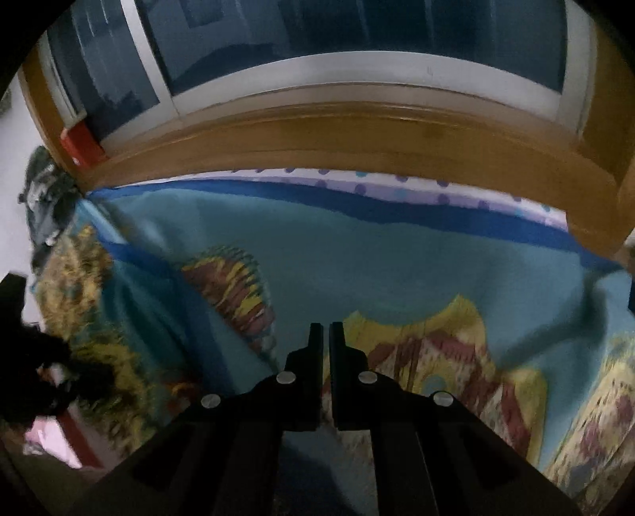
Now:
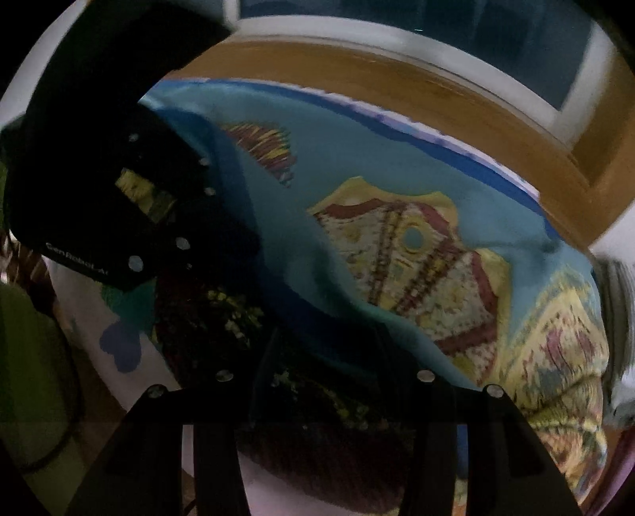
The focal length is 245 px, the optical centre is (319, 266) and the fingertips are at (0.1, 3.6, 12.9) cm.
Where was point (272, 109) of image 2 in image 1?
[232, 220]
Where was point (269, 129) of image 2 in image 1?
[234, 262]
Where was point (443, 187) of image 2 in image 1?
[462, 282]
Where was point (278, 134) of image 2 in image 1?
[245, 270]
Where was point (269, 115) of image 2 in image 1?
[231, 232]
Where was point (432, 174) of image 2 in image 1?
[444, 264]
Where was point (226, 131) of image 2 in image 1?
[189, 273]
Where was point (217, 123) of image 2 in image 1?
[178, 262]
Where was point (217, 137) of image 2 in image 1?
[184, 293]
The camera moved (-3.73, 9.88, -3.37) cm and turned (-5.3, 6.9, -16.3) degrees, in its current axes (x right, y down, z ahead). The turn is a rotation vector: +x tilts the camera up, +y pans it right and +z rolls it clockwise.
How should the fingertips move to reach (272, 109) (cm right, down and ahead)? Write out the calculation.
Match in image 1: (232, 220)
Lens distortion: too large to triangulate
Depth ≈ 23.8 cm
Right of the camera ≈ -5.5 cm
Down from the camera ≈ -18.3 cm
Offset = (right, down, depth) - fingertips = (-5.5, -18.3, 23.8) - (0.1, 3.6, 12.9) = (-5.6, -21.9, 10.9) cm
Between the fingers? no
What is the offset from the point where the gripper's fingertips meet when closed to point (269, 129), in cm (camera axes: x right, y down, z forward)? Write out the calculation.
Match in image 1: (234, 262)
Lens distortion: too large to triangulate
Depth ≈ 21.4 cm
Right of the camera ≈ -5.0 cm
Down from the camera ≈ -13.7 cm
Offset = (right, down, depth) - fingertips = (-5.0, -13.7, 21.4) - (0.1, 3.6, 12.9) = (-5.1, -17.3, 8.5) cm
Between the fingers? no
